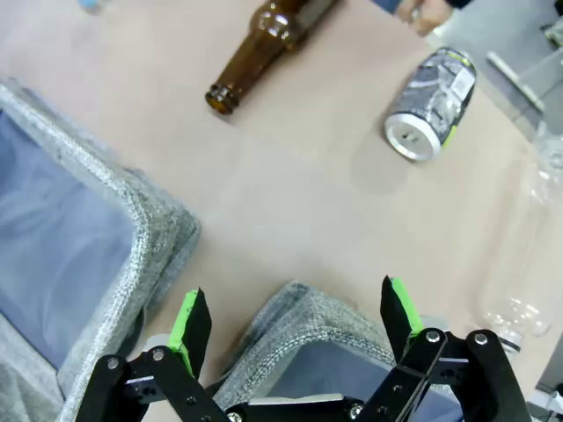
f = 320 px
Pick the farther one: the dark can or the spot at pixel (x=407, y=56). The spot at pixel (x=407, y=56).
What distance separates the spot at pixel (x=16, y=156) from the camera? 222 millimeters.
